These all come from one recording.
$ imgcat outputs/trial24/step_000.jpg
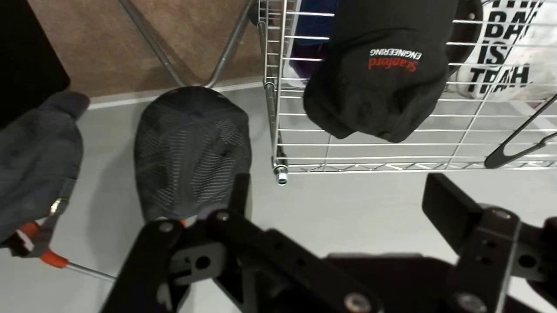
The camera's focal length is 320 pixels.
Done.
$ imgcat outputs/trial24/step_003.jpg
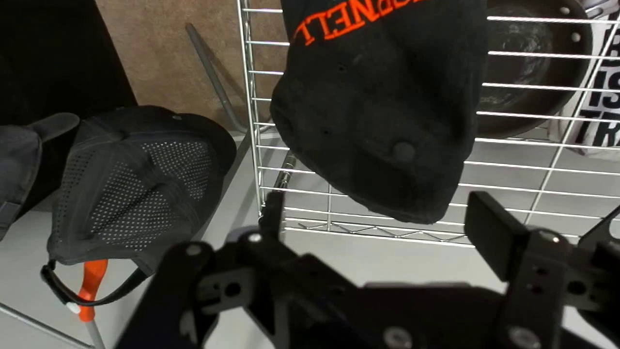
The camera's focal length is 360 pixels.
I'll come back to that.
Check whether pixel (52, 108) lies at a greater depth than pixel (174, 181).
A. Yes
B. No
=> A. Yes
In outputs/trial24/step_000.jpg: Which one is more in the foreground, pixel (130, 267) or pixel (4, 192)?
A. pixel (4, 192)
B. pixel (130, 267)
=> B. pixel (130, 267)
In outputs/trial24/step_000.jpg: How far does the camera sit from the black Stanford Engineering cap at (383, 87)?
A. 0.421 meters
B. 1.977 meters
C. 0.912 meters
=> A. 0.421 meters
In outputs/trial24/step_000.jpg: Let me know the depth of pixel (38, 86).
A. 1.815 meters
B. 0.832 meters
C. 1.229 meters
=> C. 1.229 meters
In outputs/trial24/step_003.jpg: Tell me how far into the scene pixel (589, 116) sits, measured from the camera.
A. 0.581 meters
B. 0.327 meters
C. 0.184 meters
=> A. 0.581 meters
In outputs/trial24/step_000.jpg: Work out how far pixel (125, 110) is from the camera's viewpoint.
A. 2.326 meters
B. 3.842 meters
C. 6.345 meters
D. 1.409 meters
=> D. 1.409 meters
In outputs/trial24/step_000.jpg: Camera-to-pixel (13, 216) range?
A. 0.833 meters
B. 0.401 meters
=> B. 0.401 meters
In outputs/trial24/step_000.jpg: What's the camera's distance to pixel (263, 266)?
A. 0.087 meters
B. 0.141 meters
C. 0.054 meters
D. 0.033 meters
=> A. 0.087 meters
